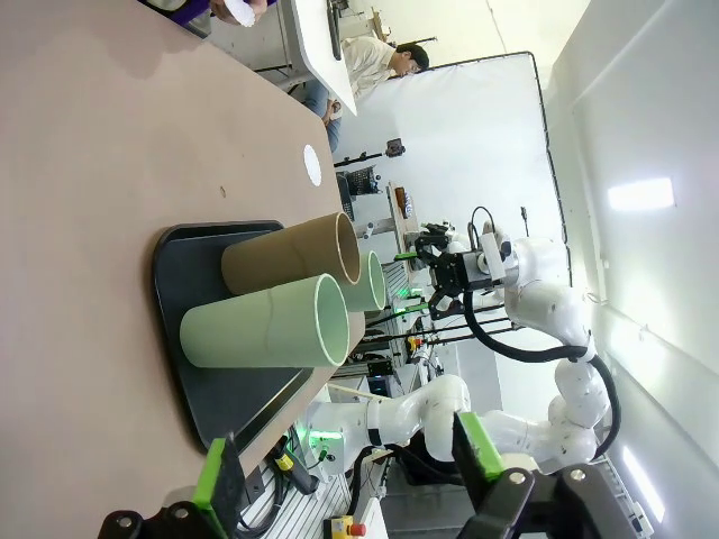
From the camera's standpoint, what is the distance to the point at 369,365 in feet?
8.404

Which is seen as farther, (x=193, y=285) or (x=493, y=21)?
(x=493, y=21)

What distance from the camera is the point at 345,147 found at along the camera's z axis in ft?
10.444

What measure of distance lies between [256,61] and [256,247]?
9.128ft

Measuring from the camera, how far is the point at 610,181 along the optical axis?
3085 mm

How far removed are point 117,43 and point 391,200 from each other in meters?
1.874

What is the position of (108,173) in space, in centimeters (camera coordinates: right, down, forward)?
(-22.2, -9.5, 31.6)

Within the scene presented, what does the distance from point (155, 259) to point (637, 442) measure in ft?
13.577

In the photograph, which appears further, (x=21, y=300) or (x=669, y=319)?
(x=669, y=319)

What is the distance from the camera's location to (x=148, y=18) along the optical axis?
37.0cm

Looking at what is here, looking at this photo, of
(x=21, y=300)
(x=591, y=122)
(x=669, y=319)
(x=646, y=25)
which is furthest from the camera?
(x=591, y=122)

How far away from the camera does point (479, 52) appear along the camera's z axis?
335.8 centimetres

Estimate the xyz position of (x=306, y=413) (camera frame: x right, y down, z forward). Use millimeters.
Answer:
(-112, 328, 945)

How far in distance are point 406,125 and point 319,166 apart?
2415mm

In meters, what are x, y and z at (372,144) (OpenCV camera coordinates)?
(0.159, -1.079, 3.164)

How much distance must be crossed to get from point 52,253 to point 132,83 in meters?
0.209

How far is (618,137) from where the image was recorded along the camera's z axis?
2777 mm

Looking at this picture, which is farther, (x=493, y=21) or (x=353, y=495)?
(x=493, y=21)

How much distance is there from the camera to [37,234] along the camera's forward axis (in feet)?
0.776

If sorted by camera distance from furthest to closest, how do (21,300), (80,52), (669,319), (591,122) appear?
(591,122)
(669,319)
(80,52)
(21,300)

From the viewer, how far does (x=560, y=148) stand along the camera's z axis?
11.394ft

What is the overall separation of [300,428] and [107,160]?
0.751 m

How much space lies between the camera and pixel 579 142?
3507mm
